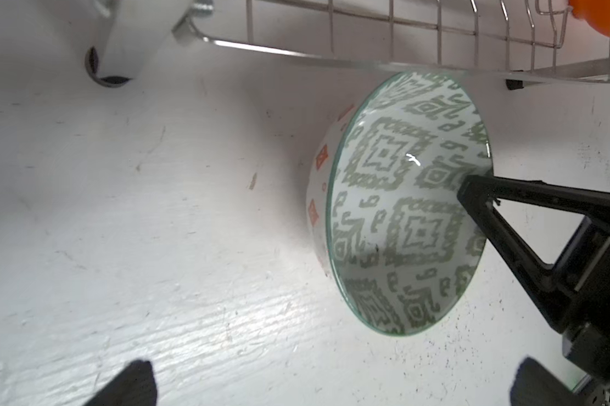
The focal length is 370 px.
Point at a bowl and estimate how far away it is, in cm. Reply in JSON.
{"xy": [401, 242], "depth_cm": 22.1}
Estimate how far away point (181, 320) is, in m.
0.17
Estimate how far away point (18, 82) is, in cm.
12.5
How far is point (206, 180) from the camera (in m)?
0.17
